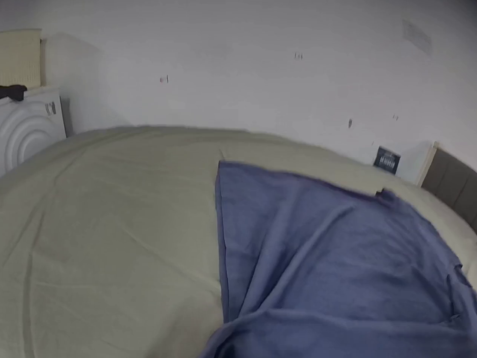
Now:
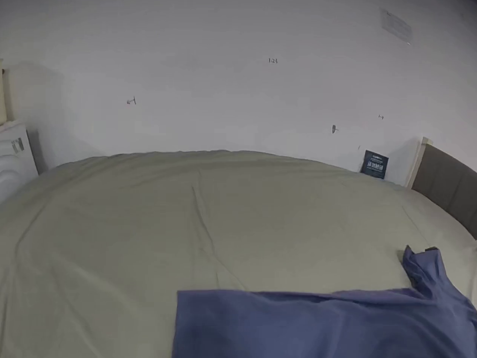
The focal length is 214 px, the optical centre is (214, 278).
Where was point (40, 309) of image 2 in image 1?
[81, 214]
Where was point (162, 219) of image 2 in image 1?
[196, 165]
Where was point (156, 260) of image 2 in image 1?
[193, 186]
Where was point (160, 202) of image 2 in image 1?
[192, 155]
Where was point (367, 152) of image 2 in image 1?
[380, 149]
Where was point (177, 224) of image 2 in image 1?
[209, 168]
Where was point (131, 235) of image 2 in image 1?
[169, 171]
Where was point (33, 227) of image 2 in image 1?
[70, 167]
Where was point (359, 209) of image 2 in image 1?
[366, 185]
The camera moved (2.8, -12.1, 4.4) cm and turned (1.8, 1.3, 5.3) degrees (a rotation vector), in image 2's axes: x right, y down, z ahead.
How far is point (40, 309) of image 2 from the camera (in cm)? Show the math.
Same point in image 1: (81, 214)
Lens distortion: too large to triangulate
Depth ≈ 24.8 cm
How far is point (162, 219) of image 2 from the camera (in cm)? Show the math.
Same point in image 1: (196, 165)
Lens distortion: too large to triangulate
Depth ≈ 40.1 cm
